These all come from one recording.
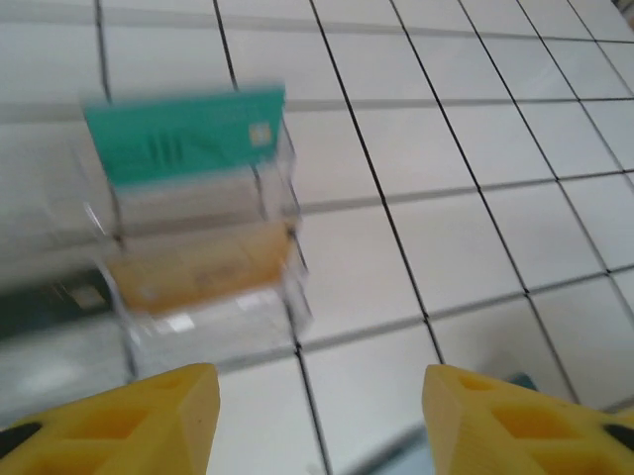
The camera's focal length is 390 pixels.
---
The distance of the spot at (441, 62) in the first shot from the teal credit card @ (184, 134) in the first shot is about 338 mm.
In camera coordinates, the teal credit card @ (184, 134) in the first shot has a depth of 179 mm.
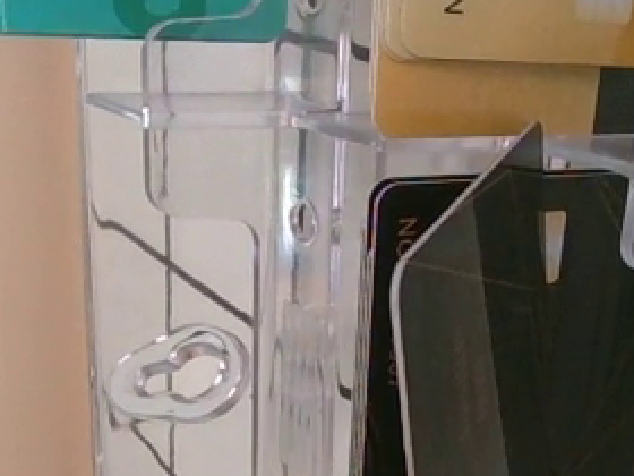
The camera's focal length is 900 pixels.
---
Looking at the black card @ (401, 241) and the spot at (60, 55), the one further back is the spot at (60, 55).
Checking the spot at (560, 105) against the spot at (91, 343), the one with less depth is the spot at (560, 105).
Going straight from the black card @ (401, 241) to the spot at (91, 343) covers 382 mm.
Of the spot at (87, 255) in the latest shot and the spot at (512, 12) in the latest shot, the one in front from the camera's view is the spot at (512, 12) in the latest shot.
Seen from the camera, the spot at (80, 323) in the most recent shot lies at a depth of 493 mm.
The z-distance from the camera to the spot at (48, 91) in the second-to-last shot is 281 mm.
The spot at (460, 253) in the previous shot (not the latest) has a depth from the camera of 320 mm.
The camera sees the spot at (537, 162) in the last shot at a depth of 118 mm.
